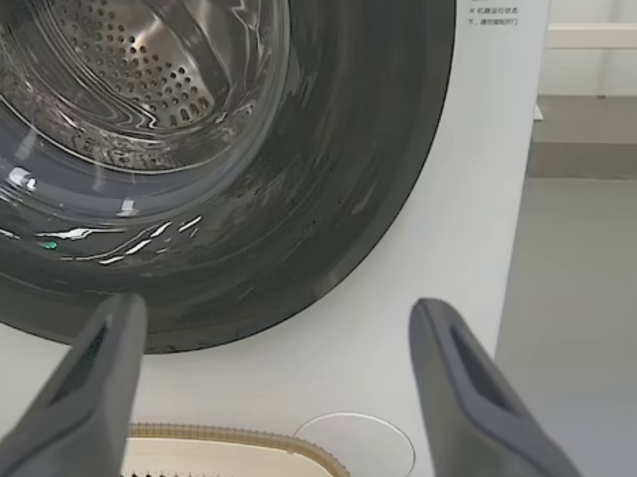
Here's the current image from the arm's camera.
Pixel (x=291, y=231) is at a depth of 42.7 cm.
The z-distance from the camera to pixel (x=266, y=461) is 53.9 cm.
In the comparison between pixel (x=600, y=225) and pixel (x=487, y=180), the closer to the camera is pixel (x=487, y=180).
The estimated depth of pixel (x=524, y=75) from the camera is 40.2 cm.
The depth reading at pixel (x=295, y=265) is 43.6 cm.
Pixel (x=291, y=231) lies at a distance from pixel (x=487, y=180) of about 12.9 cm.
